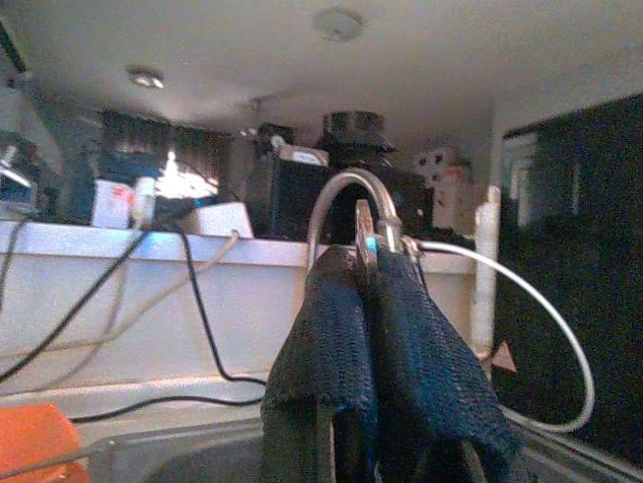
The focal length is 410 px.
Q: between the point at column 146, row 265 and the point at column 378, row 182 which is further from camera
a) the point at column 378, row 182
b) the point at column 146, row 265
A: b
Q: I want to know how far the point at column 524, row 175 is from the camera.
a) 101.3 cm
b) 62.9 cm
A: b
Q: Tell me how far into the scene the point at column 337, row 336 sits, measured from the camera.
a) 6.5 cm
b) 10.3 cm
c) 4.1 cm
A: a
Q: What's the depth of the point at column 563, row 284 in this frame?
a) 190.4 cm
b) 57.4 cm
c) 104.6 cm
A: b
Q: between the point at column 379, row 134 and the point at column 397, row 414 which is further from camera
a) the point at column 397, row 414
b) the point at column 379, row 134
A: b
